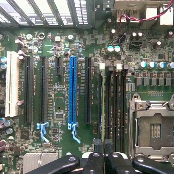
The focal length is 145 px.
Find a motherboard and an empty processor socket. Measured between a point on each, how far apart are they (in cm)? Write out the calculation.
Motherboard: pixel (59, 107), depth ≈ 20.4 cm
Empty processor socket: pixel (156, 128), depth ≈ 20.2 cm
Difference in the image plane ≈ 14.0 cm
Depth difference = 20.4 - 20.2 = 0.2 cm
Total distance = √(difference in the image plane² + depth difference²) = √(14.0² + 0.2²) = 14.0 cm
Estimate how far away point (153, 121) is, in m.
0.202
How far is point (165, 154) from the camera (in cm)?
20.0
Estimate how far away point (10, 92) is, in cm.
19.0
